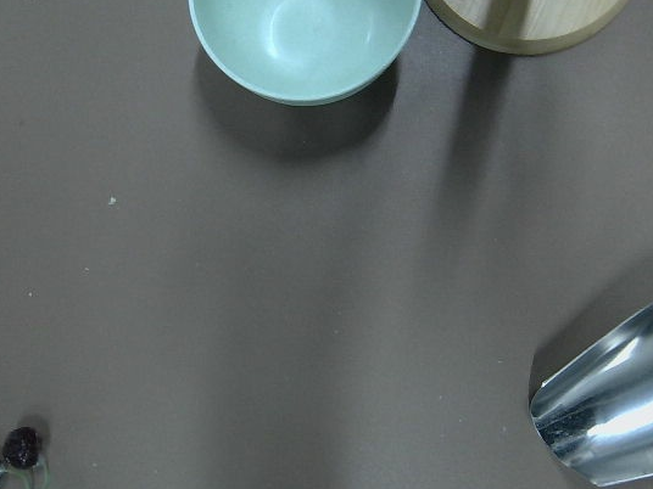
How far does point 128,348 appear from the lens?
37.2 cm

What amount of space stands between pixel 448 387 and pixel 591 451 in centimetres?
9.2

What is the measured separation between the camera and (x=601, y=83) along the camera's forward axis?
37.0 cm

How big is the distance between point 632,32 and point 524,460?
0.29 metres

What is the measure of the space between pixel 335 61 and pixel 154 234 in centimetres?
16.6

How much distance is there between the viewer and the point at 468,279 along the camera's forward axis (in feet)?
1.19

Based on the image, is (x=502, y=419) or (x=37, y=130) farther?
(x=37, y=130)

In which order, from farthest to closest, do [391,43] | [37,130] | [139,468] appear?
[37,130] → [139,468] → [391,43]

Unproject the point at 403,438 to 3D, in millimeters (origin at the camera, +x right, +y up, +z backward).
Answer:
(49, -124, -357)

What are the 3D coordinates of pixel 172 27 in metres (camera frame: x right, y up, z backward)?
(-0.106, 0.150, -0.390)

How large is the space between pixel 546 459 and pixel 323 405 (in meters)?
0.14

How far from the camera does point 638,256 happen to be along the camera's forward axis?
359 mm

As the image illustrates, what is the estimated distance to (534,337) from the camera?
0.36 m

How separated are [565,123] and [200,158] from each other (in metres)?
0.24

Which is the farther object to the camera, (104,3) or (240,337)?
(104,3)

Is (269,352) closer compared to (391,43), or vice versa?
(391,43)

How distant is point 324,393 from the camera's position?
14.27 inches

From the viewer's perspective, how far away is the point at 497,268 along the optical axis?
363 mm

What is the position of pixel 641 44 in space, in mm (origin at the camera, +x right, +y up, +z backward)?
(206, 131, -370)

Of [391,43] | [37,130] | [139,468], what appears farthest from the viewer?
[37,130]

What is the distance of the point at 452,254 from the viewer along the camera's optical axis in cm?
36.5

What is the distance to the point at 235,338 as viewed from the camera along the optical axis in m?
0.37

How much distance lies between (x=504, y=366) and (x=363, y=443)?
0.10 metres
